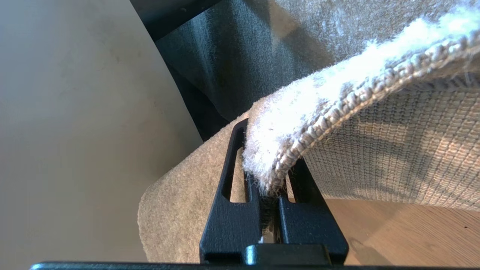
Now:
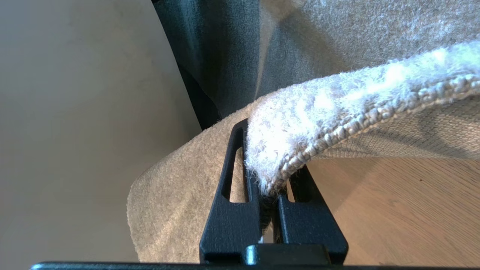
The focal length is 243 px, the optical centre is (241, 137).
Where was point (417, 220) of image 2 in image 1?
out of view
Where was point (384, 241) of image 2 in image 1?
out of view
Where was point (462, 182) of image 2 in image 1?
out of view
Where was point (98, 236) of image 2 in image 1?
out of view
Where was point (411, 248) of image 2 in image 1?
out of view
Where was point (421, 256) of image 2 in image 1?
out of view
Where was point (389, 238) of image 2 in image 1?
out of view
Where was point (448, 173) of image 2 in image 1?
out of view
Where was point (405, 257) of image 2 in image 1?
out of view
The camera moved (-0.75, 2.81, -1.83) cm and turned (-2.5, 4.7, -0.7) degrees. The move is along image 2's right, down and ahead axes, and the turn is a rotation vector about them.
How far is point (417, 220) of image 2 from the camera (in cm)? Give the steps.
Same point in image 1: out of view, so can't triangulate
Estimated depth ≈ 29.7 cm
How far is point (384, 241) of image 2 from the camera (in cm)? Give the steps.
Same point in image 1: out of view, so can't triangulate
Estimated depth ≈ 38.5 cm
